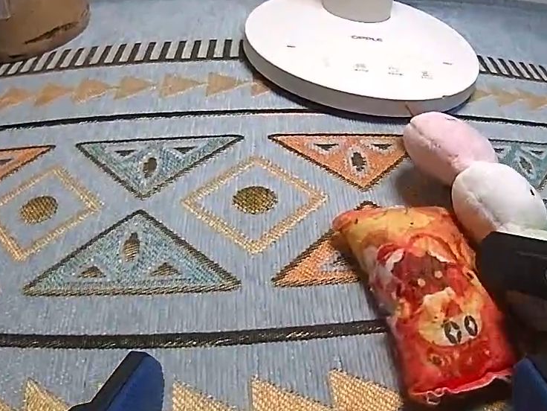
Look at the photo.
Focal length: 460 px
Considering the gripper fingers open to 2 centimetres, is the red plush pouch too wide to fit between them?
yes
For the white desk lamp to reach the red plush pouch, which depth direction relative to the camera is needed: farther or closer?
closer
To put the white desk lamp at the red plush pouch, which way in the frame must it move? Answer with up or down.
down
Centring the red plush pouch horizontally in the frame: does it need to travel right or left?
left
